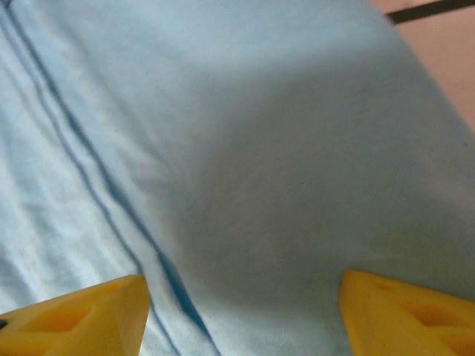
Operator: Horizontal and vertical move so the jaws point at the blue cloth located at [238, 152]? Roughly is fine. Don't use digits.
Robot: left by two millimetres and up by thirty-five millimetres
